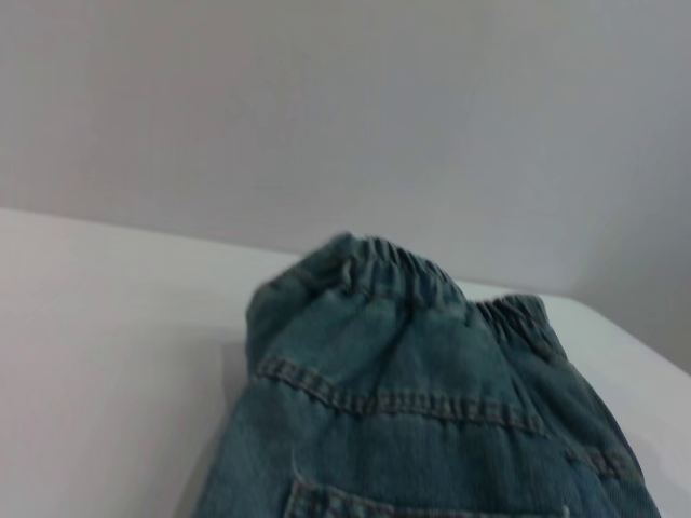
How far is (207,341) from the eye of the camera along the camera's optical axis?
1.214 ft

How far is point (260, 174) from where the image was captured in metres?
0.485

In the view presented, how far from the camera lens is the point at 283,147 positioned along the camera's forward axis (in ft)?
1.577

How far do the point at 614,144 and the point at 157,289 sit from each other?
0.457m

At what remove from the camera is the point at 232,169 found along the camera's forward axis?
47.3 cm

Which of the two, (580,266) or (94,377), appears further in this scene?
(580,266)

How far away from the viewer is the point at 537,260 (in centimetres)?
67.7

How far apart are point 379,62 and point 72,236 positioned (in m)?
0.243

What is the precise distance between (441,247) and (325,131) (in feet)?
0.588

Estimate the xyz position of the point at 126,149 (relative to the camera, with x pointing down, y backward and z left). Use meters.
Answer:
(-0.074, -0.433, 0.138)

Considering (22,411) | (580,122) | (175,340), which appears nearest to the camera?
(22,411)

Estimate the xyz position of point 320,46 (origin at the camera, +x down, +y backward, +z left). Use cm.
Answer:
(-14.7, -45.1, 1.2)

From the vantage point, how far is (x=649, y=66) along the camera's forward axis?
0.595 meters

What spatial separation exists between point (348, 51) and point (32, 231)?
0.240m

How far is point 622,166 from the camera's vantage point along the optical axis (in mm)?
654

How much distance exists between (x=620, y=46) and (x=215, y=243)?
38.1 cm

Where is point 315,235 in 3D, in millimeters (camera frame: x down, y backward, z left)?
(-21, -537, 18)

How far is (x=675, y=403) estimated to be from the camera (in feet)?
1.936

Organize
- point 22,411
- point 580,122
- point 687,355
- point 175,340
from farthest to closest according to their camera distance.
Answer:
point 687,355
point 580,122
point 175,340
point 22,411

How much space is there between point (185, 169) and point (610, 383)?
39.4cm

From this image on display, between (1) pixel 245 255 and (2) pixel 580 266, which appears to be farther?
(2) pixel 580 266

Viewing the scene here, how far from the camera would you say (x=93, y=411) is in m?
0.282

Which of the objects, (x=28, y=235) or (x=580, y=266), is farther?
(x=580, y=266)
